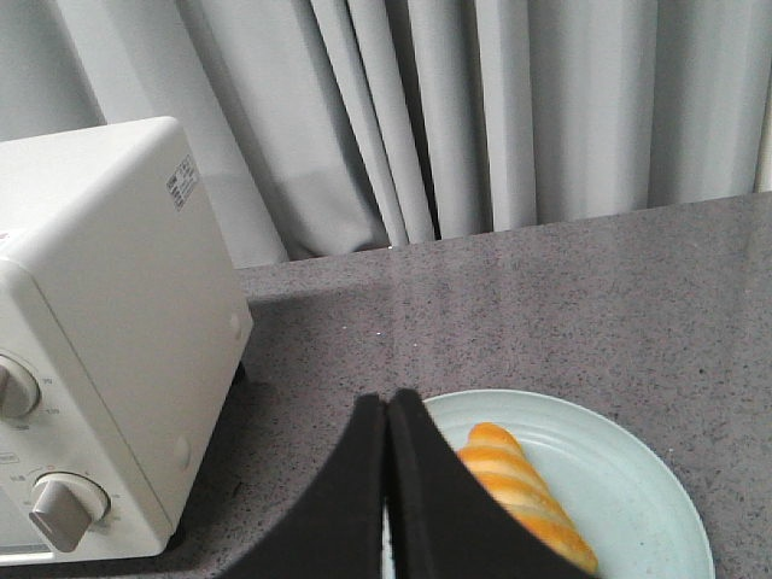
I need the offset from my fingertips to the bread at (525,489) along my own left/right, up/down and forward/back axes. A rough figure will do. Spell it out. Right three inches, then down five inches, then forward six inches.
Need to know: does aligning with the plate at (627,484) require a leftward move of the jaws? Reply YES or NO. NO.
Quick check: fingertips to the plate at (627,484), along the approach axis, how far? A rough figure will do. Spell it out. Seven inches.
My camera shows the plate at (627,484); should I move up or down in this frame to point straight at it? Down.
